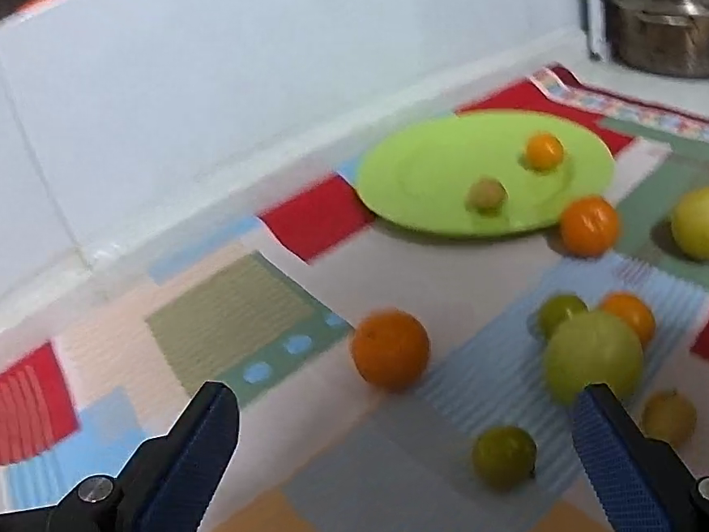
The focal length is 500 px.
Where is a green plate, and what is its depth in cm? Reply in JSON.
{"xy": [416, 178], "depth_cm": 43.1}
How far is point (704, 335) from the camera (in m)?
0.244
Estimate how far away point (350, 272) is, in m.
0.348
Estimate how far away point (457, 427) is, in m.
0.231
